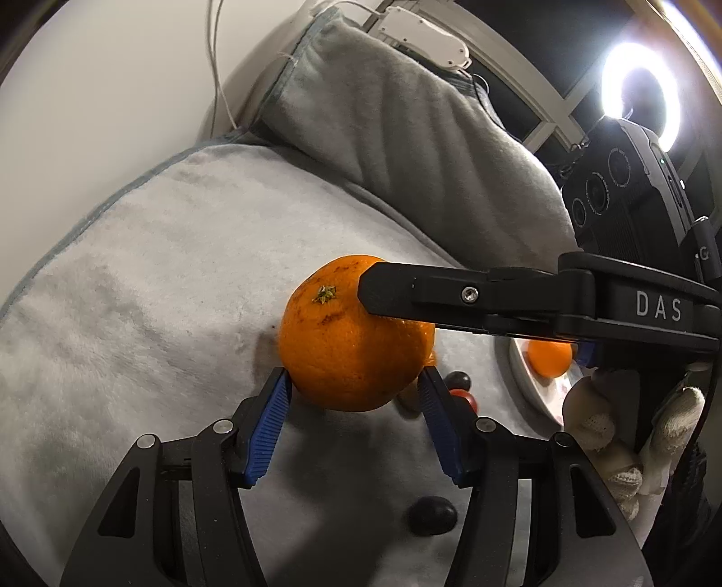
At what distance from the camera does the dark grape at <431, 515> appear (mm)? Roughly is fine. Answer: 111 millimetres
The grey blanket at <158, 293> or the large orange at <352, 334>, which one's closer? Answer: the large orange
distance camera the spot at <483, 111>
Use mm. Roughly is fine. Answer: 251 millimetres
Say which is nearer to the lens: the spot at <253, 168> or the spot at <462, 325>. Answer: the spot at <462, 325>
